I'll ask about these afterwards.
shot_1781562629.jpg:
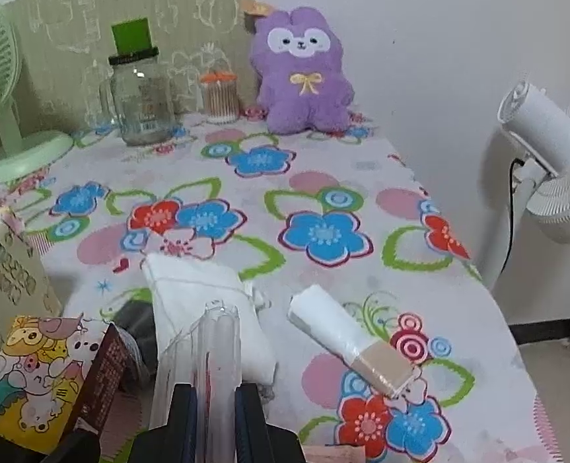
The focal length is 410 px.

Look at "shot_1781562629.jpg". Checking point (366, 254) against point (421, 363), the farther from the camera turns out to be point (366, 254).
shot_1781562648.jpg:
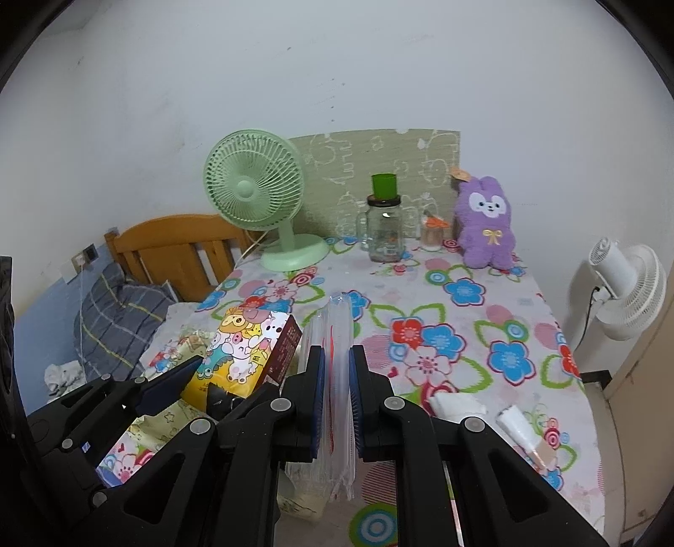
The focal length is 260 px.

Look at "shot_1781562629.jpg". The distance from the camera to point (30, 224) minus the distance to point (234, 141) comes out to -15.4 centimeters.
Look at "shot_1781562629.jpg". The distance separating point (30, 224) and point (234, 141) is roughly 29.0 centimeters.
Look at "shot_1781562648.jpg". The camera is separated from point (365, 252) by 61.3 centimeters.
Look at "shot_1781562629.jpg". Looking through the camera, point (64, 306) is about 28.4 centimeters away.
